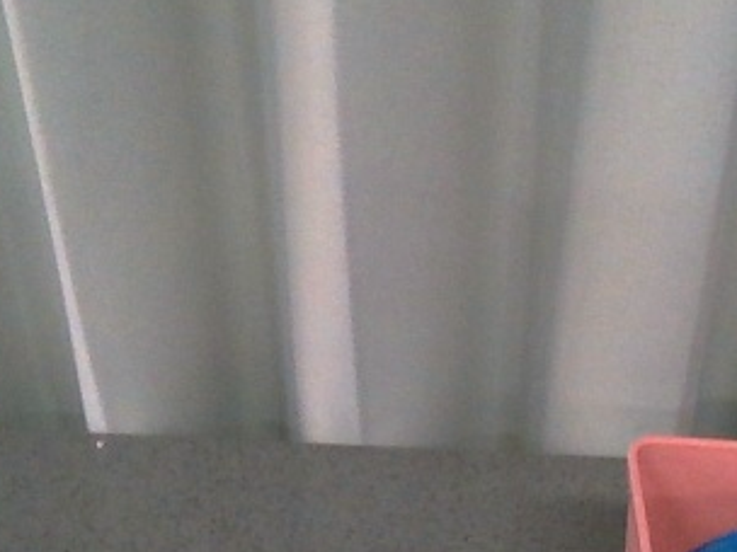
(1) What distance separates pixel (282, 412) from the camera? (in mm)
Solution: 649 millimetres
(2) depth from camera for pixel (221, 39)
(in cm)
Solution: 55.3 centimetres
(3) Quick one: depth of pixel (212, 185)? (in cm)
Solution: 59.0 centimetres
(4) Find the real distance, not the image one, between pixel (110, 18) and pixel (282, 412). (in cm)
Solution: 26.6 centimetres
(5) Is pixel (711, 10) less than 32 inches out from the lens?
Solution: yes
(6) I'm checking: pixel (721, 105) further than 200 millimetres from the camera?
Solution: yes
